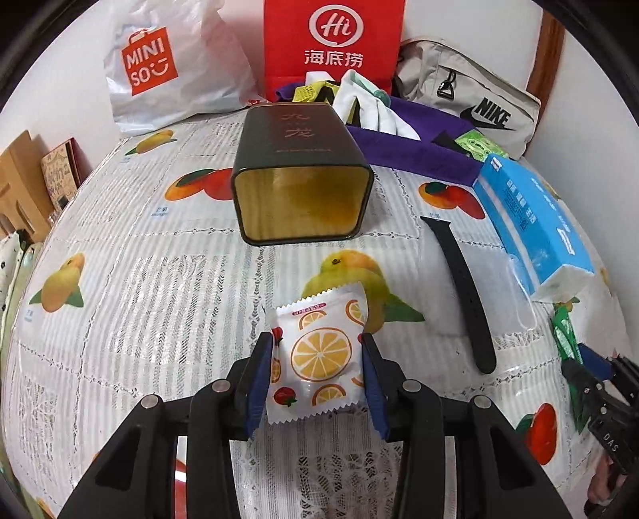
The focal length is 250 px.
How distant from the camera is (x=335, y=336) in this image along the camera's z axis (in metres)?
0.114

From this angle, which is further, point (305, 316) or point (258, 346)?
point (305, 316)

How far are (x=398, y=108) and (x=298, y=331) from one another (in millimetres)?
413

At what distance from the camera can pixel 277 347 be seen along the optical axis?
110mm

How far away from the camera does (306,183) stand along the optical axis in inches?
5.01

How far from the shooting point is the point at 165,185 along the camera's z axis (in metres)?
0.201

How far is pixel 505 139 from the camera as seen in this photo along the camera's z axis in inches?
12.95

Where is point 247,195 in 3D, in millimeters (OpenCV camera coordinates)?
(-38, -46, 128)

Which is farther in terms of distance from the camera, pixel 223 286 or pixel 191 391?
pixel 223 286

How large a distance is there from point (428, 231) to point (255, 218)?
0.448 feet

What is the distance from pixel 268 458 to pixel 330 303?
86 millimetres

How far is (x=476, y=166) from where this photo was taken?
215 mm

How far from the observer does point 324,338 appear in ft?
0.369

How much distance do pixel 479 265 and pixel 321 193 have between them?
0.469ft

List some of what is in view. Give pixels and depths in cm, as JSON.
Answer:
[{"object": "orange sachet", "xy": [319, 355], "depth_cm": 10.8}]

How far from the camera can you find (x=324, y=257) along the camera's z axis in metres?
0.163

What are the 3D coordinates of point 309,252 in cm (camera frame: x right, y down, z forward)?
(-0.4, -1.7, 16.5)

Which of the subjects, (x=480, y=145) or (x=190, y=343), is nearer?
(x=190, y=343)
